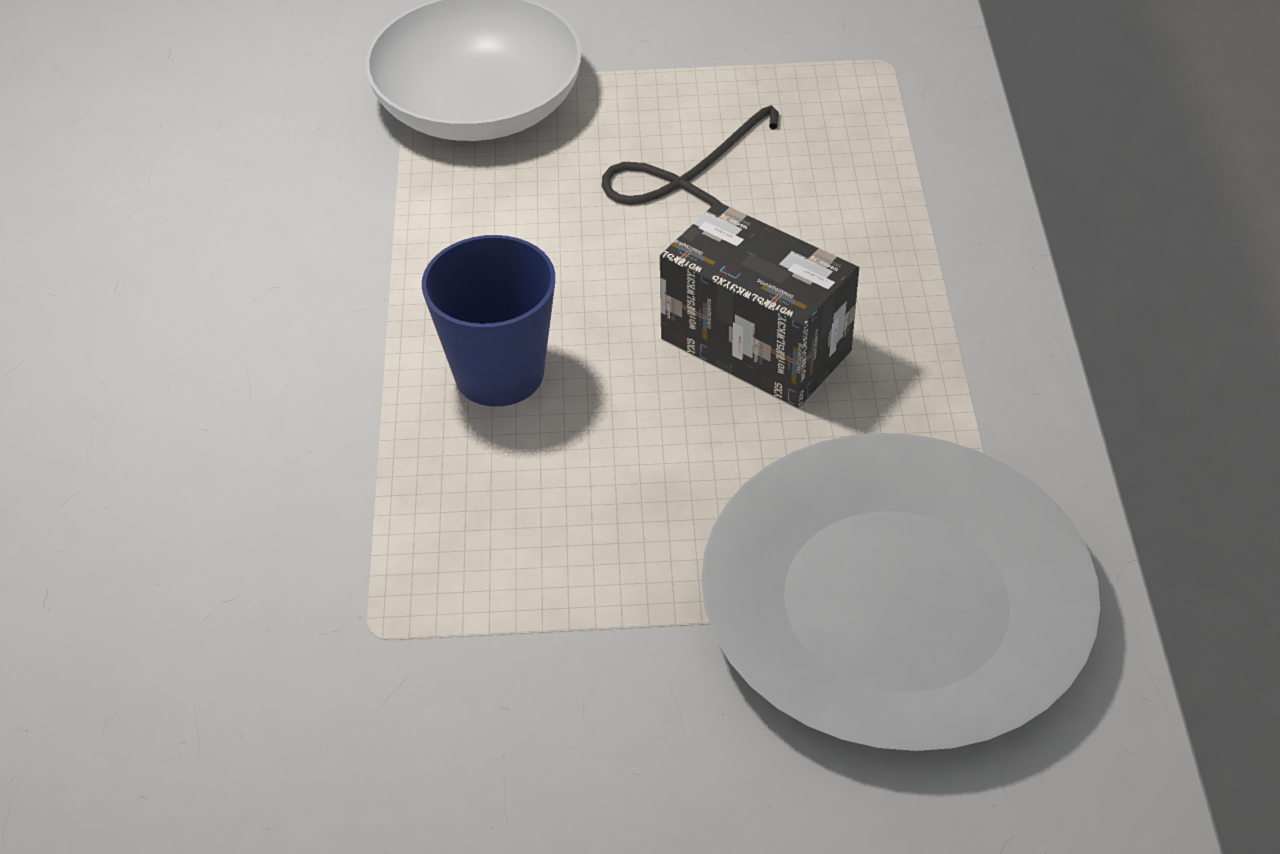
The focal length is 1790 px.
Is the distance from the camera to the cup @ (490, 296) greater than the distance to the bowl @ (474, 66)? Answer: no
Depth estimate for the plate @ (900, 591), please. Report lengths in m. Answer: about 1.09 m
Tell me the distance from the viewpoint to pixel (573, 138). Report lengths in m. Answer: about 1.40 m
